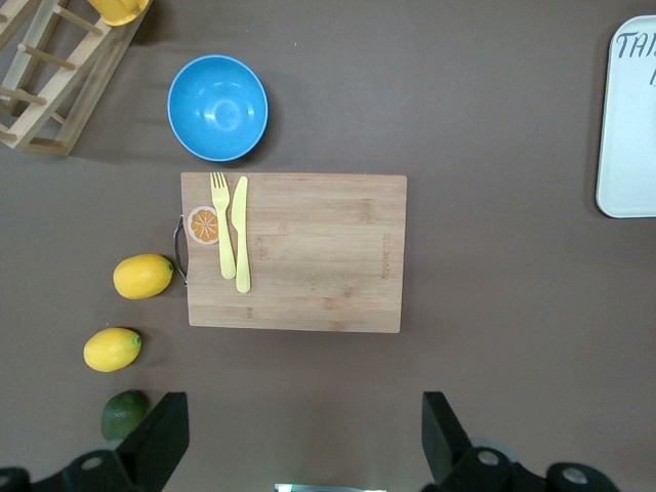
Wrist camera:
Q: Is the breadth of the orange at <201, 220> smaller than 2.4 cm?
A: no
Q: camera to the orange at <201, 220> distance pls
Measure in cm. Leave out the unit.
A: 58.2
Q: How far are the cutting board at <326, 233> and the orange at <201, 220> from each other (cm)? Leave out the unit.
A: 18.4
Q: distance camera the cutting board at <326, 233>
Measure in cm. Leave out the unit.
A: 58.1
